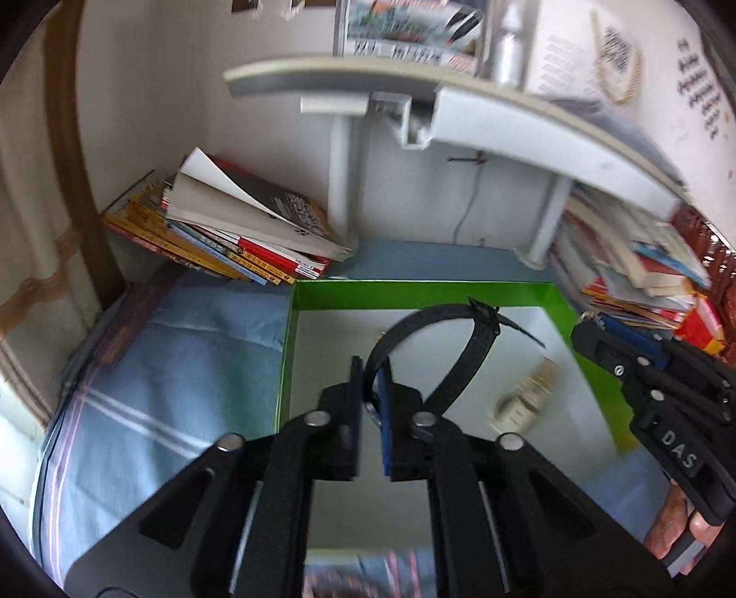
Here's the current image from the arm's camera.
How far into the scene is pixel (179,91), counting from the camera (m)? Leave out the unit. 0.272
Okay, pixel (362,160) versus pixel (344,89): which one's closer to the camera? pixel (344,89)
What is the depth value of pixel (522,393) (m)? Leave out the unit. 0.182
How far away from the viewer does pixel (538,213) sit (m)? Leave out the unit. 0.432
